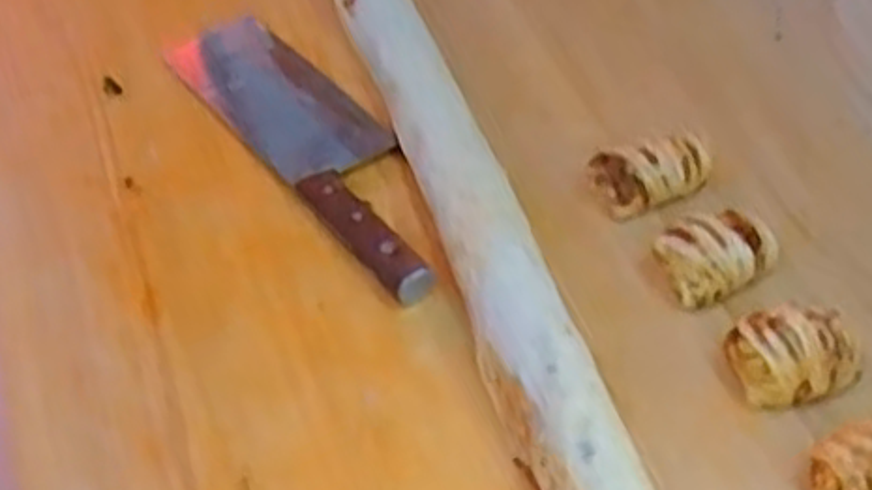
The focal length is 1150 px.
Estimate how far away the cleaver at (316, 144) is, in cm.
81.7
